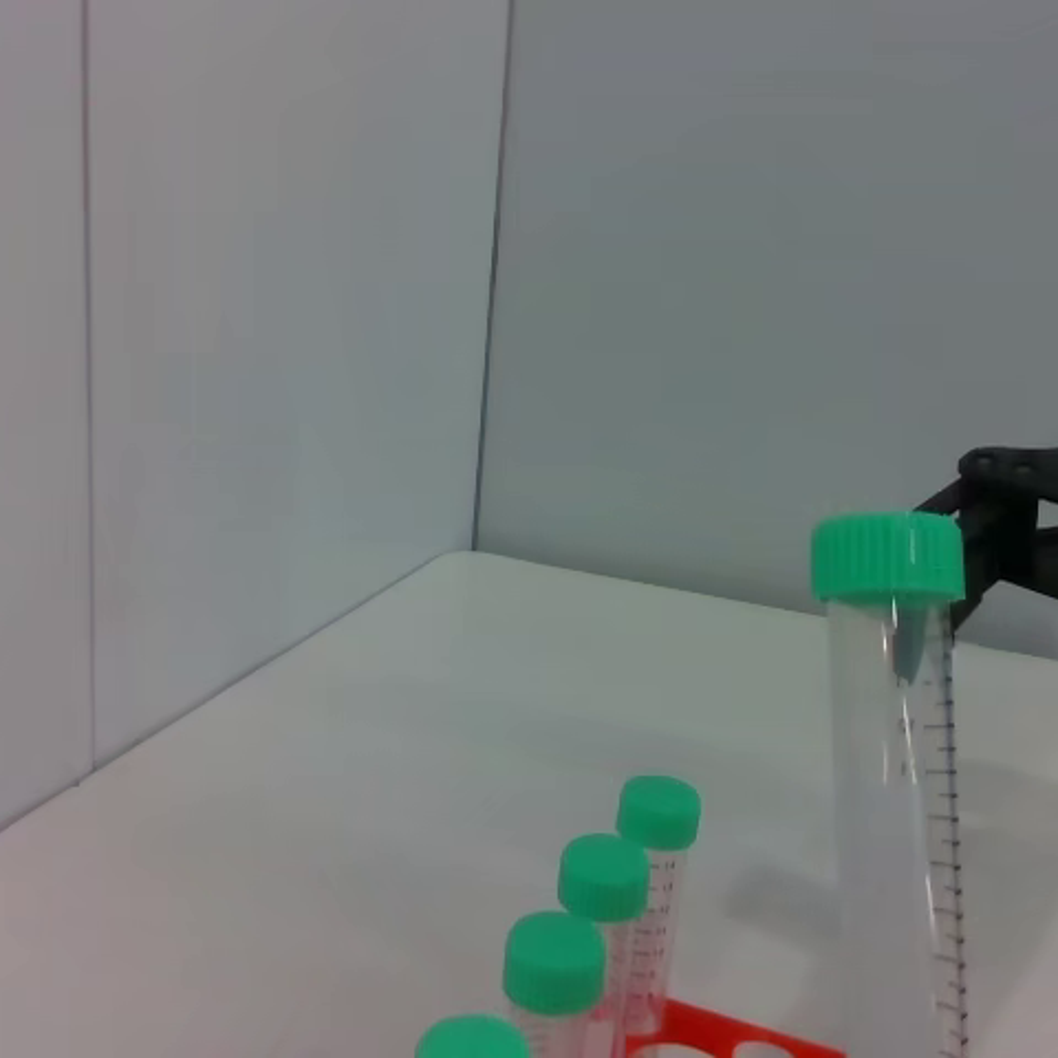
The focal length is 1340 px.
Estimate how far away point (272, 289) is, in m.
0.61
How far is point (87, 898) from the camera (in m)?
0.47
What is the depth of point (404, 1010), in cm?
42.9
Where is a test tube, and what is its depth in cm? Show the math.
Pixel: (554, 959)
Opposite edges: (503, 985), (602, 985)
Span in the image = 602 - 503 = 99 px
True span ≈ 2.0 cm
Depth = focal length * true span / span in the image = 1340 * 2.0 / 99 = 27.1 cm
